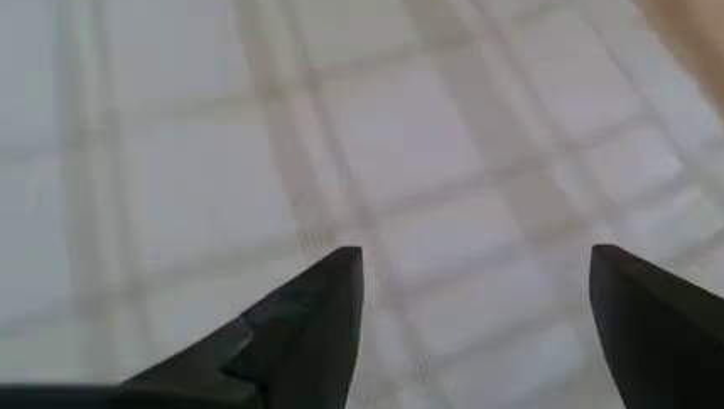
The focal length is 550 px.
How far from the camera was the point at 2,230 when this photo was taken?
6.92 inches

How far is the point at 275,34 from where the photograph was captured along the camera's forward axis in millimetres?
206

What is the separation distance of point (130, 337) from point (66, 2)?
13.7 cm

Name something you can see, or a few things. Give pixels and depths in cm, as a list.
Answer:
- checked cloth (478, 303): 15.5 cm

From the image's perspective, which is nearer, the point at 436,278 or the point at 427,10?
the point at 436,278

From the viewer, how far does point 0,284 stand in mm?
168

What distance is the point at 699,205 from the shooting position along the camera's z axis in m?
0.165

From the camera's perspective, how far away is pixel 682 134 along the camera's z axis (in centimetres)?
17.7

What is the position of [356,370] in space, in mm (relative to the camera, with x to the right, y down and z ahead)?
(-1, 45, 150)

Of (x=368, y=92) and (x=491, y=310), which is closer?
(x=491, y=310)

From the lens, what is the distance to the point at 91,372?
6.10 inches

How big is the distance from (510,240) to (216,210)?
90 mm

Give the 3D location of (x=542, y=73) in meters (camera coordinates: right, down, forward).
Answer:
(0.066, -0.048, 0.192)

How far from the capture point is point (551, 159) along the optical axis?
6.91 inches

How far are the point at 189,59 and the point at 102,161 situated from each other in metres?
0.047

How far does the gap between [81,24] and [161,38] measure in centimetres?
3.1

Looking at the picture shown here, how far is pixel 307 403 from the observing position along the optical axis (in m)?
0.073
